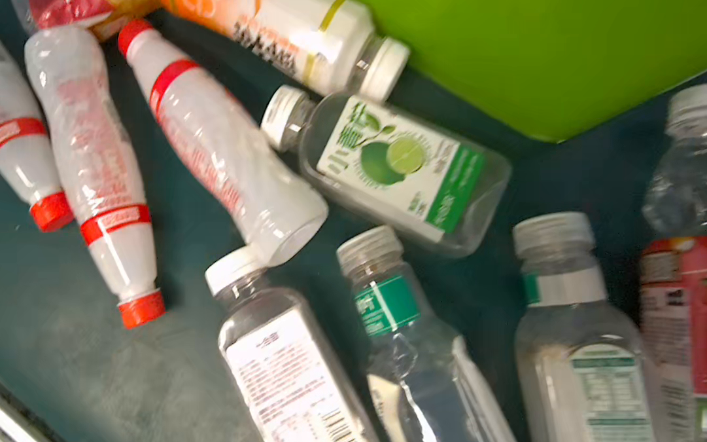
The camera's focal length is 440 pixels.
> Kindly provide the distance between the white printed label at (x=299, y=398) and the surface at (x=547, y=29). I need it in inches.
About 9.2 inches, straight-line.
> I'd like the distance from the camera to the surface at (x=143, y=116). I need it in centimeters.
I'd estimate 32.9 centimeters.
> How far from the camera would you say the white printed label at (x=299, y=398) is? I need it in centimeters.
The depth is 26.9 centimeters.
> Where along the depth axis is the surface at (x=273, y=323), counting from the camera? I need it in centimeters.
It's 27.2 centimeters away.
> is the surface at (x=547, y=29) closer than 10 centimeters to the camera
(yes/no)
No
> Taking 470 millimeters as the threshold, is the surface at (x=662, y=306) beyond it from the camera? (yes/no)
No
